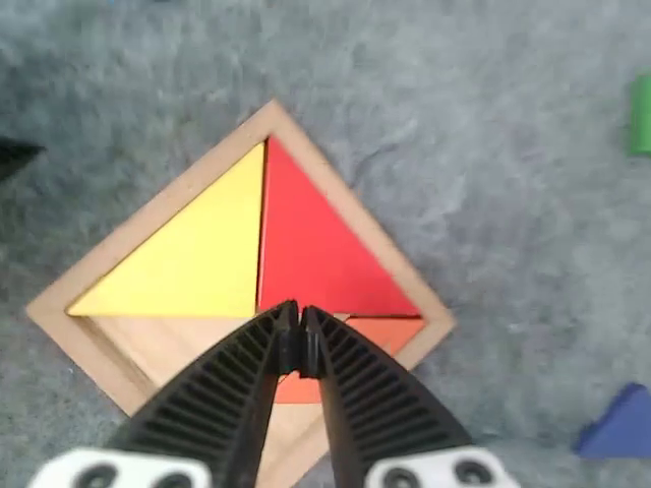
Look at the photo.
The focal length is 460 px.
- point (380, 307) distance from lens: 19.2 centimetres
- point (245, 221) observed depth: 18.1 centimetres
- point (176, 73) z-depth: 18.5 centimetres
- point (541, 339) camera distance: 21.6 centimetres
- closer one (point (412, 324), point (328, 368)): Point (328, 368)
- d(point (328, 368), point (541, 339)): 15.4 centimetres
- spatial distance point (380, 307) to point (176, 73): 12.6 centimetres
- range to point (262, 128): 18.2 centimetres
